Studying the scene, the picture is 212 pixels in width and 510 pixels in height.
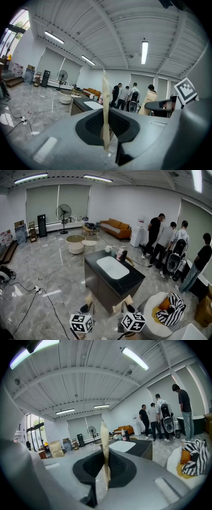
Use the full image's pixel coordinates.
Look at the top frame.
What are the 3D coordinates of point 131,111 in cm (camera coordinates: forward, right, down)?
(173.1, 102.7, 108.3)

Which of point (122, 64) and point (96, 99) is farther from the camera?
point (122, 64)

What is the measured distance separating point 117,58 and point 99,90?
2797 millimetres

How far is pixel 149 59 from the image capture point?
1.828m

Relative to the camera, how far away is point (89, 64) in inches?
196.64

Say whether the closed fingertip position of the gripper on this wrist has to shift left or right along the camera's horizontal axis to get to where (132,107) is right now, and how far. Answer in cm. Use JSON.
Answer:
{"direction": "right", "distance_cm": 106.9}

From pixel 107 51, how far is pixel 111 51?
0.726ft

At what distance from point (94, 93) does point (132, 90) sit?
300.0 cm

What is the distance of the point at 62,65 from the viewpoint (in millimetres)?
3204

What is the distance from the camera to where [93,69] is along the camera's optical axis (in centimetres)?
529.9

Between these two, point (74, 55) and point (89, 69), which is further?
point (89, 69)

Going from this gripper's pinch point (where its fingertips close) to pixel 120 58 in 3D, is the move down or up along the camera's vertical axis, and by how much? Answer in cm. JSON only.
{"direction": "up", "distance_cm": 156.2}

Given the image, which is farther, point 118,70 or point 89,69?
point 89,69

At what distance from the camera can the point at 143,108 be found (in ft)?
0.527

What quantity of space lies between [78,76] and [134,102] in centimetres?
504.9

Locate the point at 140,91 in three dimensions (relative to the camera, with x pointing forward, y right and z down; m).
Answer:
(2.834, 2.205, 0.482)

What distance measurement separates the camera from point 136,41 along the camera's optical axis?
1.313 metres

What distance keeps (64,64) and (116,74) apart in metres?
4.412

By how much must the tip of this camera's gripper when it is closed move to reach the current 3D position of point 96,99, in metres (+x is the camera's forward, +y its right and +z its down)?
(0.938, -0.219, 0.282)

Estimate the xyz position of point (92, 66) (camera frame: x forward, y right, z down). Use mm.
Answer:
(5334, -1538, -1952)

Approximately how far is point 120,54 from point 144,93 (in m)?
2.743

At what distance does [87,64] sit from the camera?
5068mm

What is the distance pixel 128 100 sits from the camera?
79.92 inches

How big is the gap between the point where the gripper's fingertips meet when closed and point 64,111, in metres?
1.963

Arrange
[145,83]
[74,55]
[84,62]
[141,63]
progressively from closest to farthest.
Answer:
[141,63] → [145,83] → [74,55] → [84,62]

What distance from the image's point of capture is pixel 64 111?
48.48 inches

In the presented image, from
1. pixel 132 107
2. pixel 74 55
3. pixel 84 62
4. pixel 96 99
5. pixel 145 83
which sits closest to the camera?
pixel 96 99
